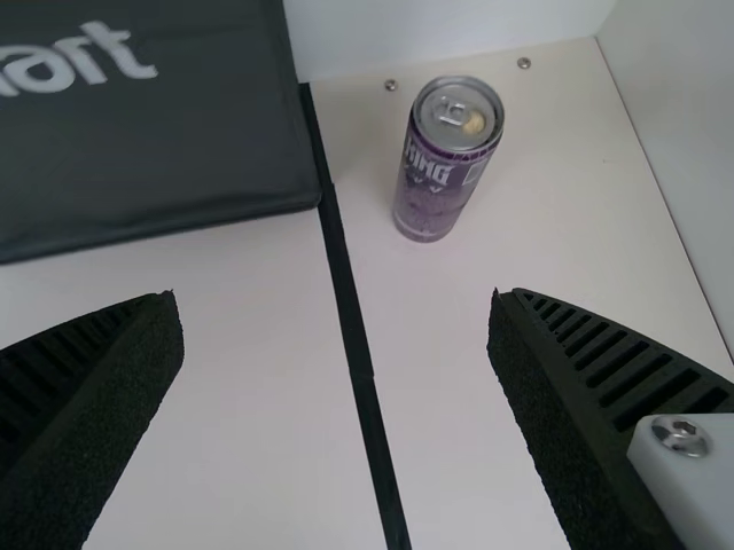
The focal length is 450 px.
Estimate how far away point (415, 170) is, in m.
0.30
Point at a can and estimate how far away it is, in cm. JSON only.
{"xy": [457, 114], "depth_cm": 26.6}
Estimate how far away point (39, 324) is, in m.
0.38
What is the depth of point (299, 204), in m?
0.40
